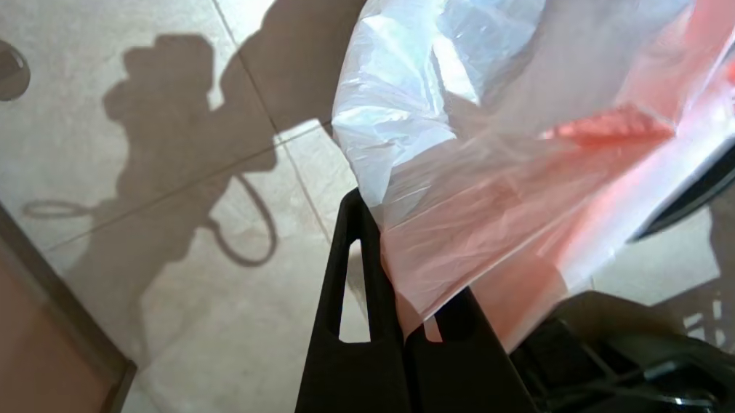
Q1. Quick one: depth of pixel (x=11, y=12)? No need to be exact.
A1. Pixel (x=11, y=12) sits about 441 mm away.

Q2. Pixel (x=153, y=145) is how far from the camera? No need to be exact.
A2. 506 mm.

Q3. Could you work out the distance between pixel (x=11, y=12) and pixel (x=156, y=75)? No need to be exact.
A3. Estimated: 142 mm.

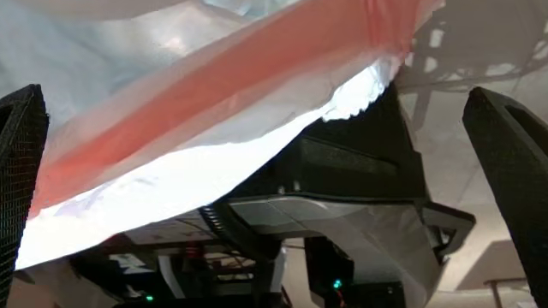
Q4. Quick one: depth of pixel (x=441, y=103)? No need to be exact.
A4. Pixel (x=441, y=103) sits about 827 mm away.

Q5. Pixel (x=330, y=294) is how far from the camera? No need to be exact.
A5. 738 mm.

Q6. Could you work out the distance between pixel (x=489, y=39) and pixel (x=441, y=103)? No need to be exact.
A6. Estimated: 147 mm.

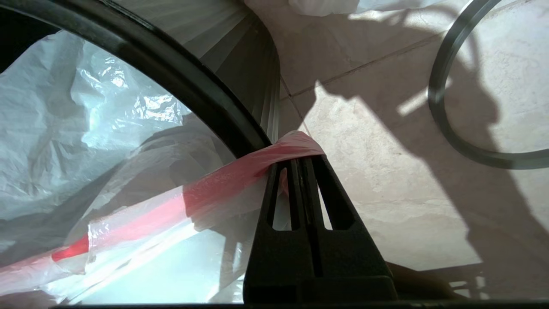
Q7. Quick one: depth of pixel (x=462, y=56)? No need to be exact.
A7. Pixel (x=462, y=56) sits about 311 mm away.

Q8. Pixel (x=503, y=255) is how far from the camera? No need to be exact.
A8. 488 mm.

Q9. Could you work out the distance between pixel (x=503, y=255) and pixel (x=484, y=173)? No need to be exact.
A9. Estimated: 200 mm.

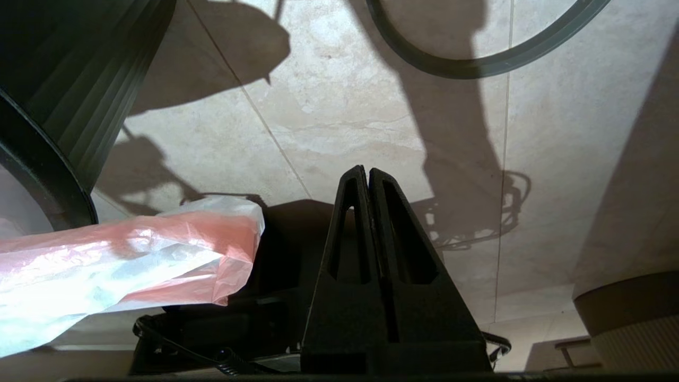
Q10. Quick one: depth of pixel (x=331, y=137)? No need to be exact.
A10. Pixel (x=331, y=137) sits about 470 mm away.

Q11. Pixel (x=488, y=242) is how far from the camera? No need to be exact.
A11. 685 mm.

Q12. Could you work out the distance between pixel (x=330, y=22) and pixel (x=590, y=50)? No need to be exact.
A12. Estimated: 295 mm.

